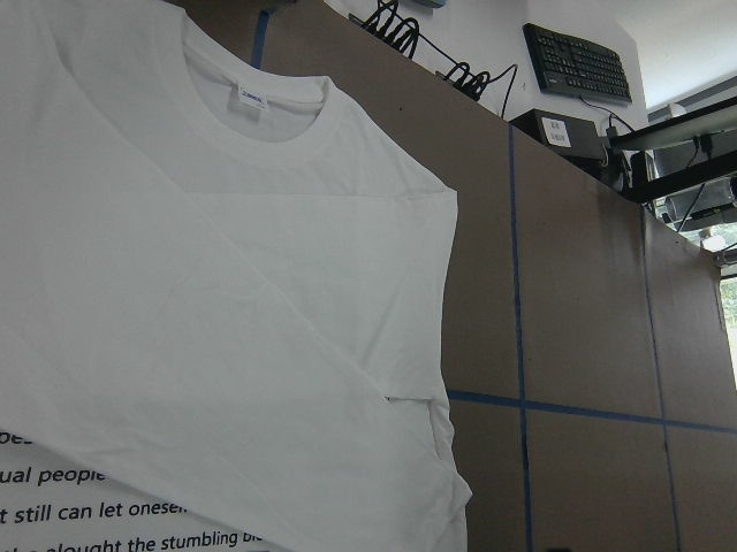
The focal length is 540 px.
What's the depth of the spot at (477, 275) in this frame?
25.8 in

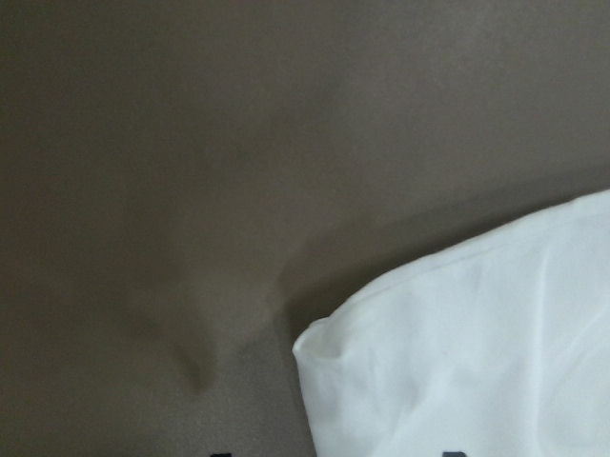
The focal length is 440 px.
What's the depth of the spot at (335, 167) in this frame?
6.4 in

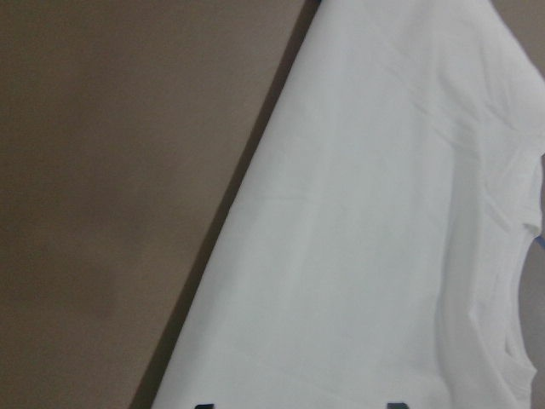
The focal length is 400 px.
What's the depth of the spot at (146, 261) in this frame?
9.1 in

